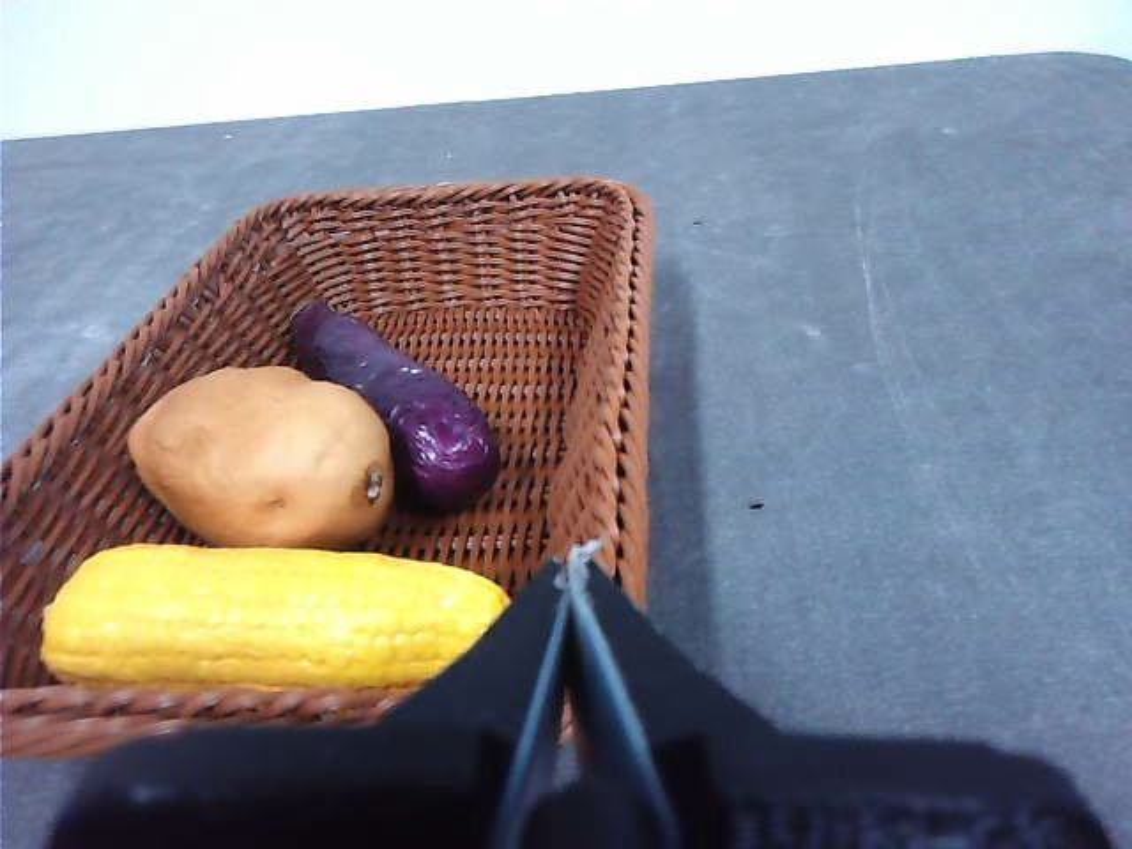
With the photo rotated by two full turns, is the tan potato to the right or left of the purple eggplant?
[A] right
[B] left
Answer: B
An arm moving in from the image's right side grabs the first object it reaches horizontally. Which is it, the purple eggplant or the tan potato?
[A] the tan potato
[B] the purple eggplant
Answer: B
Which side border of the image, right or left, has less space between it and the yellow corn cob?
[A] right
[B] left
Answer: B
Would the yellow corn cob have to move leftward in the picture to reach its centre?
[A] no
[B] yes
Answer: A
